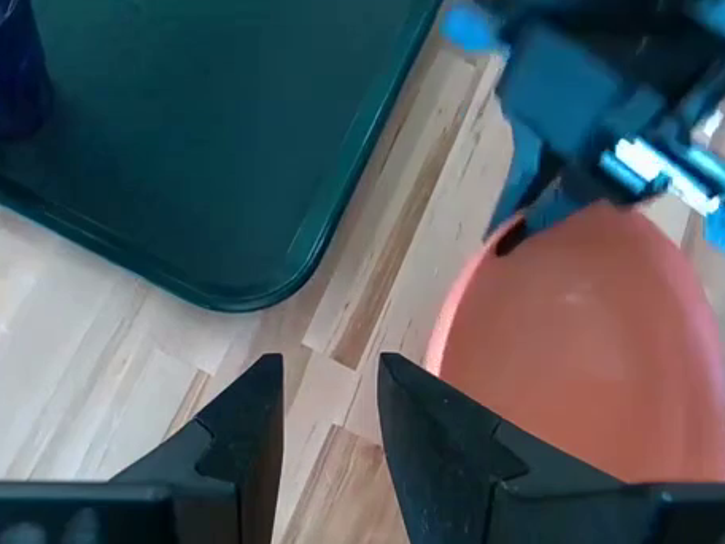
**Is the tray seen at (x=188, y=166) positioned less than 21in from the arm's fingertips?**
Yes

